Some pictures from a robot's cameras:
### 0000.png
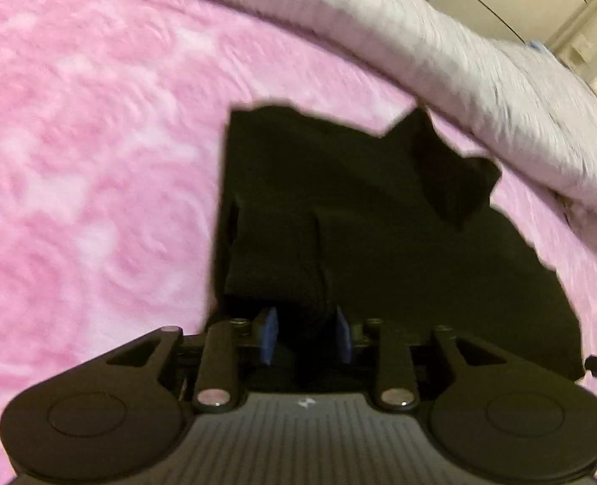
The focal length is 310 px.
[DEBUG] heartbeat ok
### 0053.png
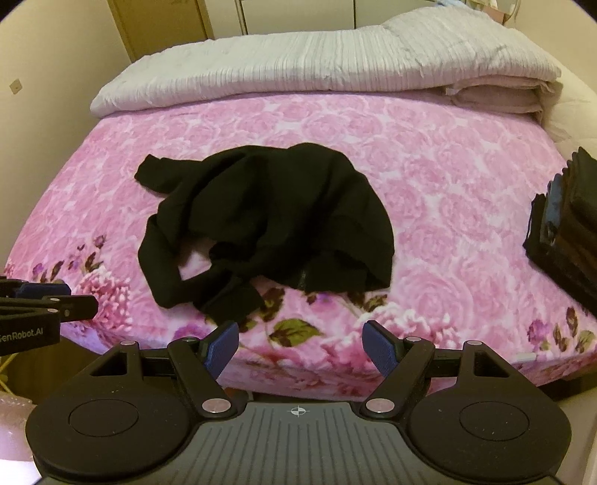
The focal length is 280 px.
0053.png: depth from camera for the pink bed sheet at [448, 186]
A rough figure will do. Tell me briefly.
About 57 centimetres.
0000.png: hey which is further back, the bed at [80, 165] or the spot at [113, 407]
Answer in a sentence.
It would be the bed at [80, 165].
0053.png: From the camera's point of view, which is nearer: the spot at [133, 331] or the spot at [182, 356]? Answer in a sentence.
That's the spot at [182, 356].
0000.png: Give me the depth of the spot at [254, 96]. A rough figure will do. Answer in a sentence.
I'd estimate 30 centimetres.
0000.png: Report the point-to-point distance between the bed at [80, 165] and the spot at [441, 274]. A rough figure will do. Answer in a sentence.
I'd say 31 centimetres.
